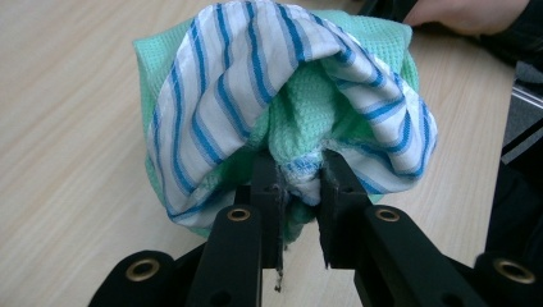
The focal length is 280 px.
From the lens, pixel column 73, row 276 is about 18.7 cm away.
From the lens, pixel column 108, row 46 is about 26.3 cm away.
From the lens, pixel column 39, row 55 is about 25.2 cm away.
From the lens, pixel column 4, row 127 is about 22.3 cm away.
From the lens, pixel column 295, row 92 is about 9.3 cm away.
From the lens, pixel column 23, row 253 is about 18.9 cm away.
